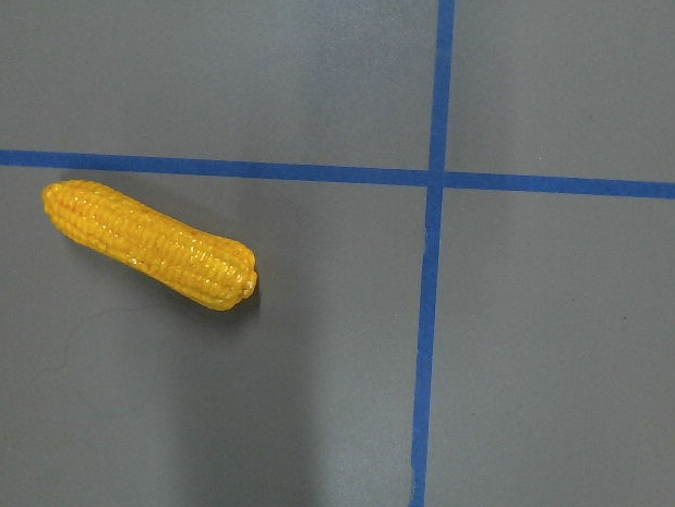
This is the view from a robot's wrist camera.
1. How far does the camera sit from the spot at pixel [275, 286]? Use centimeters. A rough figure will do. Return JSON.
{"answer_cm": 31}
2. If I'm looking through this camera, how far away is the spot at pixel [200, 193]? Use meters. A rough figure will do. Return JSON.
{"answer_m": 0.31}
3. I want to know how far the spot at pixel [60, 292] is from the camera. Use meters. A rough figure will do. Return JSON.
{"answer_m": 0.32}
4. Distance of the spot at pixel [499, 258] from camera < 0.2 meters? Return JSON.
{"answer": false}
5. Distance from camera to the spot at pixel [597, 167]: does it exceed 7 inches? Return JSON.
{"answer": true}
